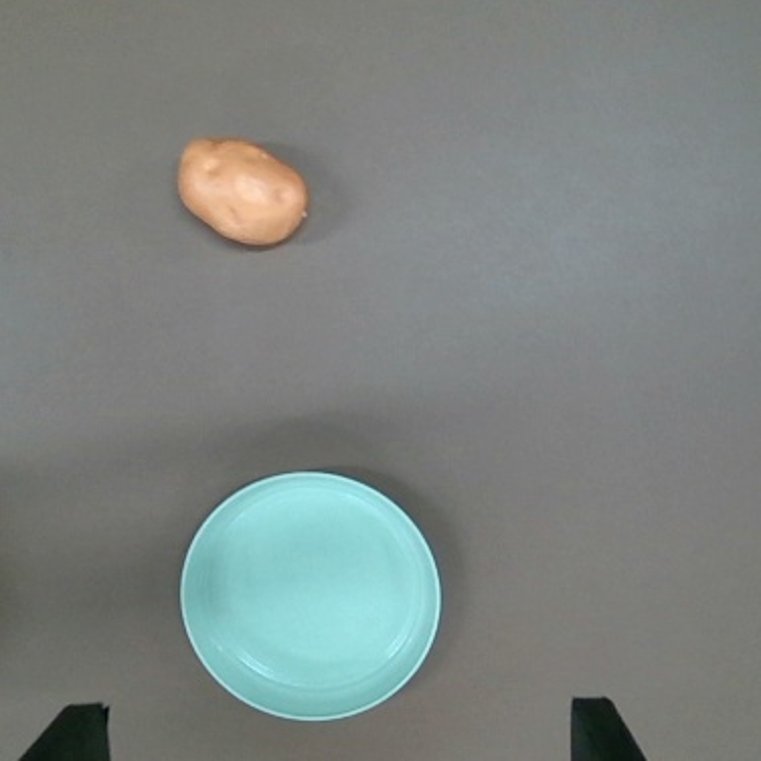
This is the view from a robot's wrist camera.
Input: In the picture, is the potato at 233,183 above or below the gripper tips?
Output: Above.
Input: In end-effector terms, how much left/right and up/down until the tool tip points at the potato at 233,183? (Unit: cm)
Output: Left: 10.4 cm, up: 16.9 cm.
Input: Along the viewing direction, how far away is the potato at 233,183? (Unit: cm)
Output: 52.8 cm.
